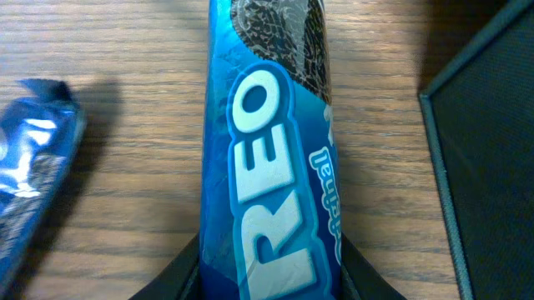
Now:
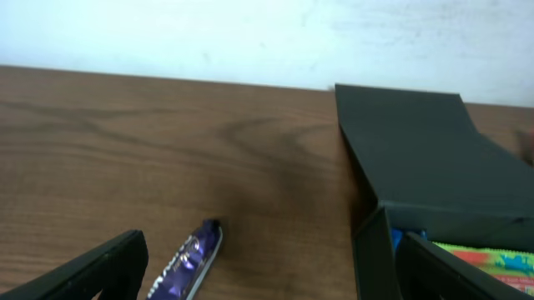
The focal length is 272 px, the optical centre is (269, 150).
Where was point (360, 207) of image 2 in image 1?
[433, 36]
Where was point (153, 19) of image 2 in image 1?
out of view
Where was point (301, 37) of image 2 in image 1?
out of view
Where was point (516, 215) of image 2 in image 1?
out of view
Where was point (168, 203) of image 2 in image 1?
out of view
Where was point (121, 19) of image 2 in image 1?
out of view
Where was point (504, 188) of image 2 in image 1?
out of view
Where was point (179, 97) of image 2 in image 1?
out of view
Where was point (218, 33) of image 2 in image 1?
out of view
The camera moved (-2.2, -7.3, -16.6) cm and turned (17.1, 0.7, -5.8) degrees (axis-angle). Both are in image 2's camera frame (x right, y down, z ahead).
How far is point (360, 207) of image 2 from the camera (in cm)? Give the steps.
In image 1: (433, 36)
Lens distortion: small
Without the rotation = (433, 36) rotated by (-17.1, -0.7, 5.8) degrees = (424, 139)
Disparity in y = 139 - 207 = -68 px
Pixels from centre = 139 - 150 = -11 px
Depth = (focal length · move down - pixels from centre · move ahead) / disparity = (272 · (-7.3) - (-11) · (-16.6)) / (-68) = (-1985.6 - 182.6) / (-68) = -2168.2 / (-68) = 31.9 cm
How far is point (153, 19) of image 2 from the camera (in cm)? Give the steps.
In image 1: out of view, so can't triangulate
Depth ≈ 38.3 cm
